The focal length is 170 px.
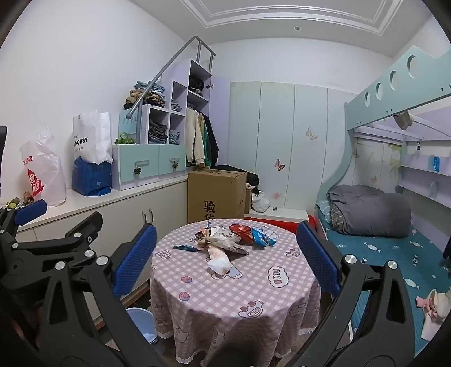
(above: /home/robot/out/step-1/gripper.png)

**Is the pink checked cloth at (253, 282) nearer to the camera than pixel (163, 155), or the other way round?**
the pink checked cloth at (253, 282)

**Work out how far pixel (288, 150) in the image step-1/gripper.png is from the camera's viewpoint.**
184.3 cm

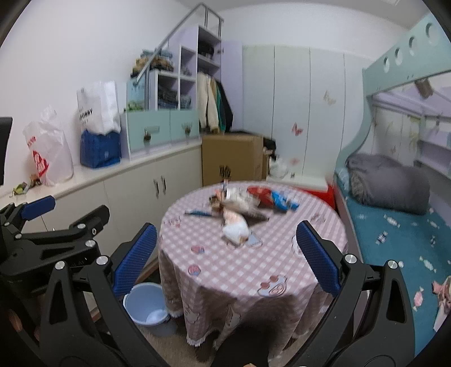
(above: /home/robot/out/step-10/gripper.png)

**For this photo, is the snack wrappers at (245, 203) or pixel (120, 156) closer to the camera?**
the snack wrappers at (245, 203)

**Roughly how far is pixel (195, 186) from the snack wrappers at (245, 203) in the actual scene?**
104.3 cm

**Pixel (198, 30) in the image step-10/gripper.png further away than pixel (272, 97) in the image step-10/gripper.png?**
no

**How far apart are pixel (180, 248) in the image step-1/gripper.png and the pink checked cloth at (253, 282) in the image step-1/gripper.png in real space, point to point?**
28.1 cm

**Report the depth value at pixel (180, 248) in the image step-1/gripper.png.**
55.1 cm

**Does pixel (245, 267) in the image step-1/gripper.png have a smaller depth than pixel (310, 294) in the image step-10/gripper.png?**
no

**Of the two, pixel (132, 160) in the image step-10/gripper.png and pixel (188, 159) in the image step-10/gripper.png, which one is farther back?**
pixel (188, 159) in the image step-10/gripper.png

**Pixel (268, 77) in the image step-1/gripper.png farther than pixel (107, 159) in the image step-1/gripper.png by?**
95.8 cm

